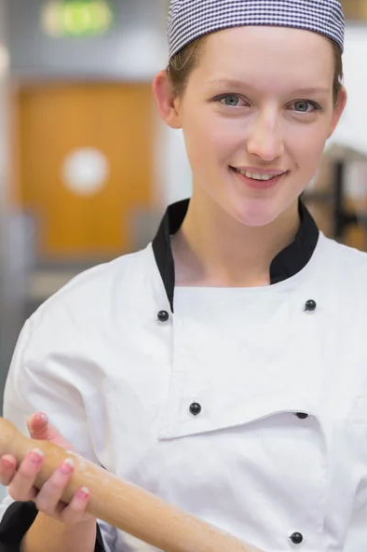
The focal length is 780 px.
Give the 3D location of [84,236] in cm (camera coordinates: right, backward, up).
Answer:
(-106, -826, 42)

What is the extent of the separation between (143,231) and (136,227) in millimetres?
499

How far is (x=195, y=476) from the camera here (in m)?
0.99

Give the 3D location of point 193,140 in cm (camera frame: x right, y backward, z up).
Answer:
(1, -101, 18)

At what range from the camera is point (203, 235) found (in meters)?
1.14

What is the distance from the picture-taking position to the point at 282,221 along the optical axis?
1.11m

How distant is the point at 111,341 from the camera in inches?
41.7

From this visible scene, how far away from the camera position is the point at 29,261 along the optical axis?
5.33 m

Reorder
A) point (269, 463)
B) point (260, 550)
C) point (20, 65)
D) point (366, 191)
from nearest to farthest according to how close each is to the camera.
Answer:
point (260, 550) → point (269, 463) → point (366, 191) → point (20, 65)

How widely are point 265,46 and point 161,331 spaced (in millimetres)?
397

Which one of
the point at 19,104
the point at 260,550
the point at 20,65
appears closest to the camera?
the point at 260,550

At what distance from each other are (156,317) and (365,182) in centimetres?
147

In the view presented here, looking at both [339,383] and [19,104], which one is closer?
[339,383]

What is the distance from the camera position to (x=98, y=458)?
3.51 feet

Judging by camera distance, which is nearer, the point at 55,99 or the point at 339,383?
the point at 339,383

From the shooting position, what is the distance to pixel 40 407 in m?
1.07

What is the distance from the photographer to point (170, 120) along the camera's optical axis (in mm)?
1114

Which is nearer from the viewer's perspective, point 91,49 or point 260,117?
point 260,117

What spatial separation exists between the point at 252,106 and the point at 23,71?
439 centimetres

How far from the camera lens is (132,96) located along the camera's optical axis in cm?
771

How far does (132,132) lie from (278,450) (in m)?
7.03

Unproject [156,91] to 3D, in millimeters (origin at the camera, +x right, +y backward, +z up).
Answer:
(-38, -1122, 266)

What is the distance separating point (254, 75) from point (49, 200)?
287 inches
